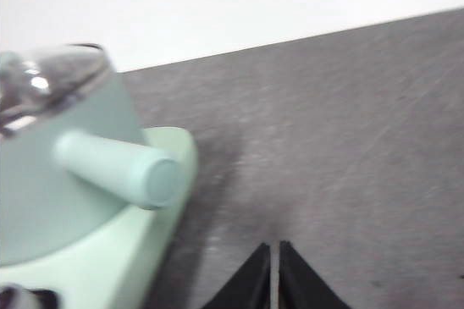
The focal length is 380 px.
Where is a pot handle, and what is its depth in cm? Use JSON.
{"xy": [123, 170], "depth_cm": 18.7}
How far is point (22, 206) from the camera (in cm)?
23.0
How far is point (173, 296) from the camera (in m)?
0.27
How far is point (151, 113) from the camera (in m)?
0.55
